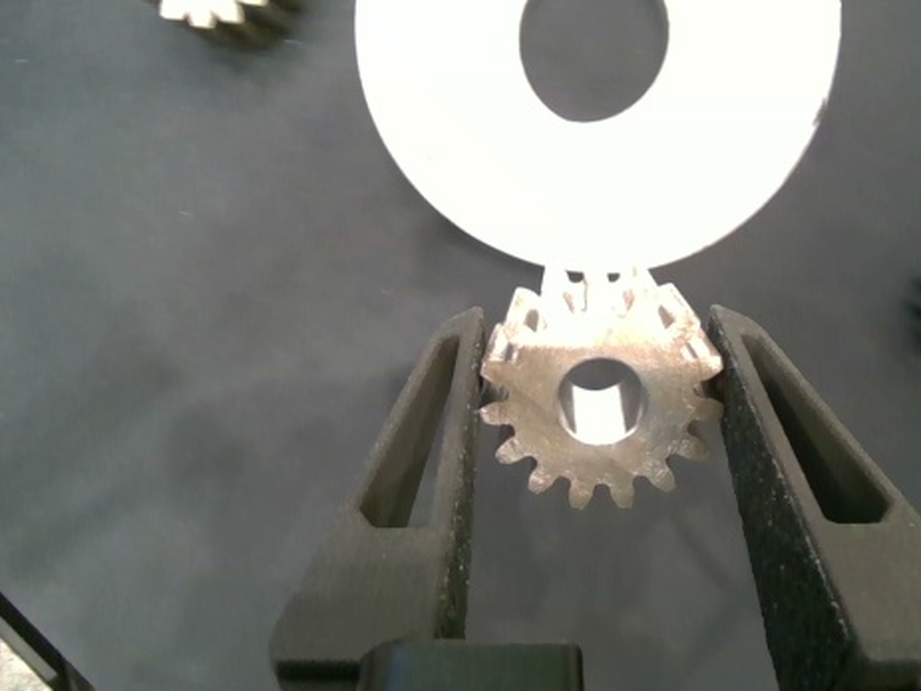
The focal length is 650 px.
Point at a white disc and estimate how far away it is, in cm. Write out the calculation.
Location: (619, 190)
Opposite edges: (380, 134), (810, 134)
Apparent size = 810 - 380 = 430 px
Actual size ~ 13.0 cm
Distance = focal length * actual size / apparent size = 650 * 13.0 / 430 = 19.7 cm
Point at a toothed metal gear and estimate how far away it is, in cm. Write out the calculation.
Location: (601, 429)
Opposite edges: (601, 273), (601, 484)
Apparent size = 484 - 273 = 211 px
Actual size ~ 3.7 cm
Distance = focal length * actual size / apparent size = 650 * 3.7 / 211 = 11.4 cm
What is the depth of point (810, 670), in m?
0.073
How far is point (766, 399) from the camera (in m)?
0.094
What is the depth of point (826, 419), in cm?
9.1
